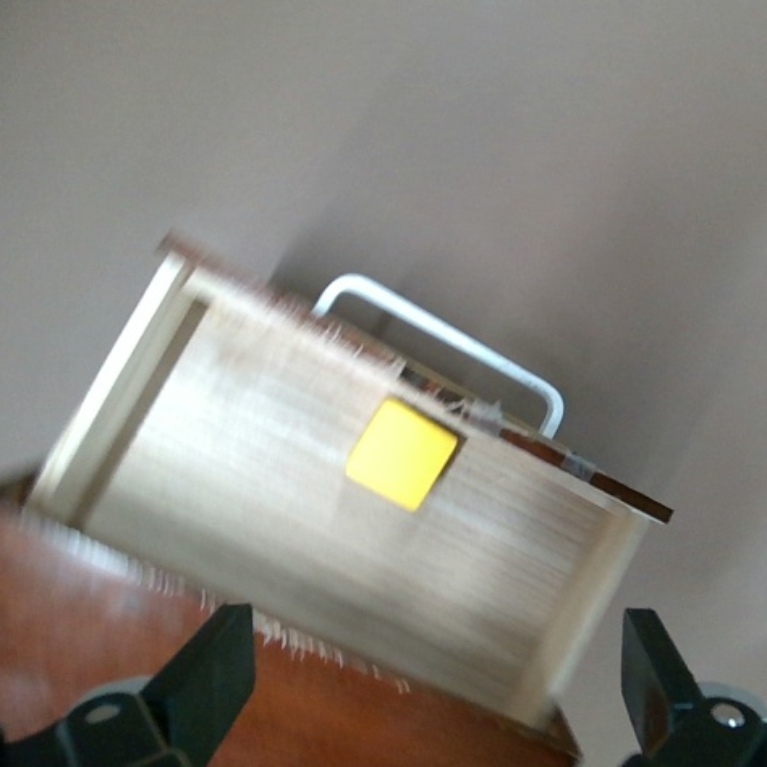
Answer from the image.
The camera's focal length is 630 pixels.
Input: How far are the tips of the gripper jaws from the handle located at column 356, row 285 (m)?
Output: That's about 0.392 m.
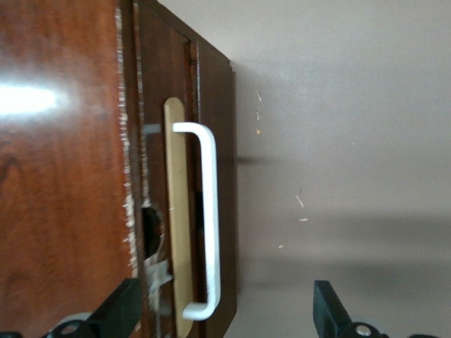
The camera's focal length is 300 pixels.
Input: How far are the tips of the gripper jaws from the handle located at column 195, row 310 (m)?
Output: That's about 0.096 m.
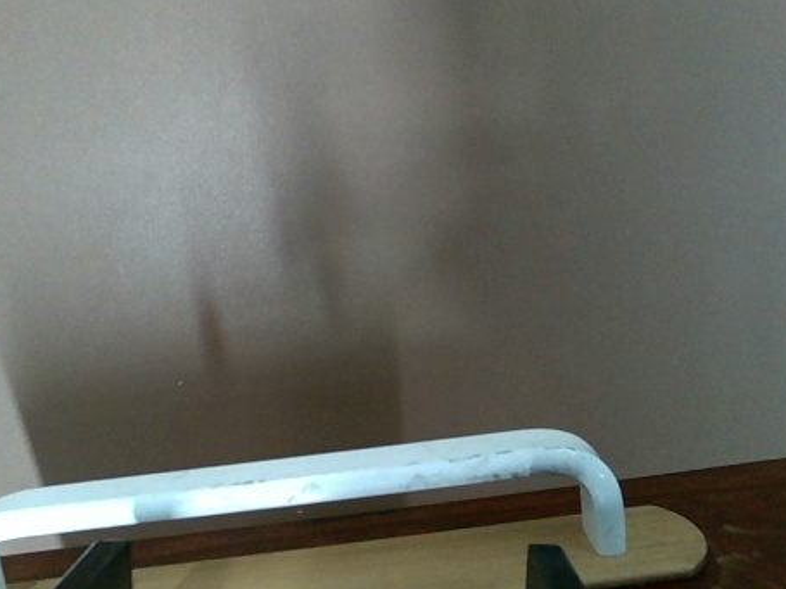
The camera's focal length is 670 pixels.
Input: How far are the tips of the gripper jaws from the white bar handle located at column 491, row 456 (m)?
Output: That's about 0.048 m.
